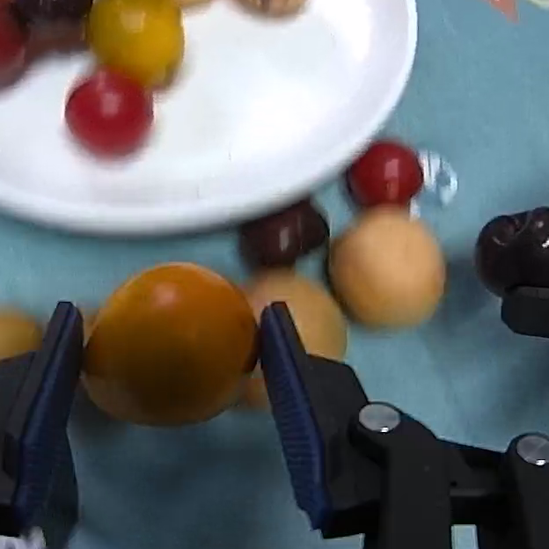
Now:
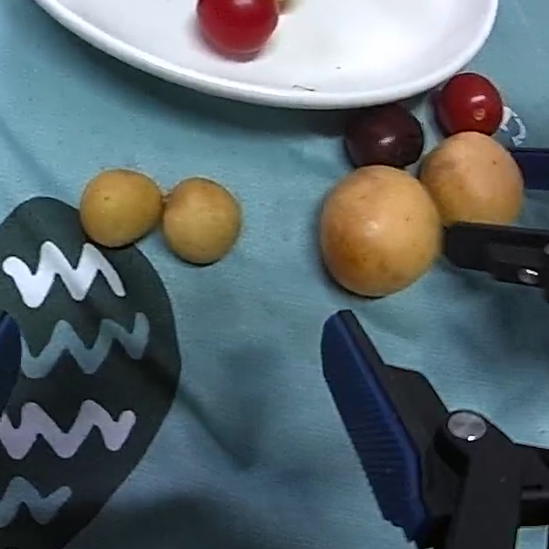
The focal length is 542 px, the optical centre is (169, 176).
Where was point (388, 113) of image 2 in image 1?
[280, 207]
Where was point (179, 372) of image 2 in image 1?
[77, 499]
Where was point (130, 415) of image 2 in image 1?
[40, 538]
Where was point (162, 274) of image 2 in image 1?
hidden
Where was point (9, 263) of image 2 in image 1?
out of view
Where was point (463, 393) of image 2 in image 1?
hidden
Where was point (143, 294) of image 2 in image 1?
hidden
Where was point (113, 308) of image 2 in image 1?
hidden
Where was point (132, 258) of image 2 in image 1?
hidden
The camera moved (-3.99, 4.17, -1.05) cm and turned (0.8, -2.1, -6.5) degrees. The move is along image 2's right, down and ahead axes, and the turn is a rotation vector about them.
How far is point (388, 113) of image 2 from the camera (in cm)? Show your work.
In image 1: (280, 207)
Lens distortion: too large to triangulate
Depth ≈ 19.4 cm
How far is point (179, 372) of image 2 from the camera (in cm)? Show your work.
In image 1: (77, 499)
Lens distortion: too large to triangulate
Depth ≈ 16.6 cm
